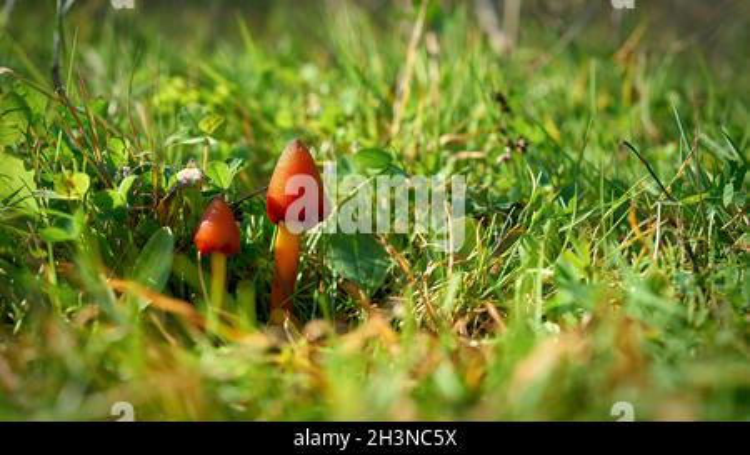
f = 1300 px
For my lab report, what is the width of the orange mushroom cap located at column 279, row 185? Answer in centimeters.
1.8 centimeters
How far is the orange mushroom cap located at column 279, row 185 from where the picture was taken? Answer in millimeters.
439 millimeters
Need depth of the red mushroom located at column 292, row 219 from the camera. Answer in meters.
0.444 meters
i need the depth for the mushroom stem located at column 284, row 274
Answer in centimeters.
45.9 centimeters
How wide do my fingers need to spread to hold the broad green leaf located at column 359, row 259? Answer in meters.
0.018 meters
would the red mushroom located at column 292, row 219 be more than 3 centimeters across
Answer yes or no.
No
